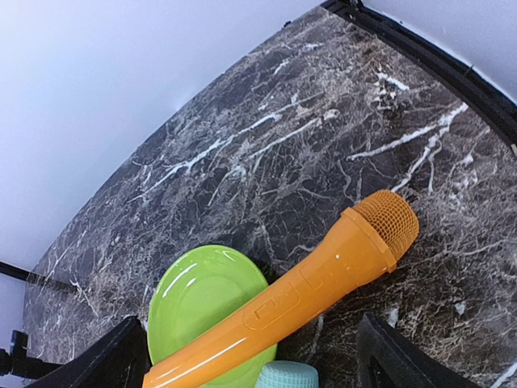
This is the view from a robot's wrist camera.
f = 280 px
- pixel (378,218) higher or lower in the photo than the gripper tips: higher
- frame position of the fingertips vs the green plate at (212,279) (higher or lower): lower
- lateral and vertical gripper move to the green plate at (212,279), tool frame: 3.5cm left and 8.6cm down
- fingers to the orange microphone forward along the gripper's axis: 5.7cm
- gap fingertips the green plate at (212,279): 15.4cm
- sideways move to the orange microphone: 6.3cm right
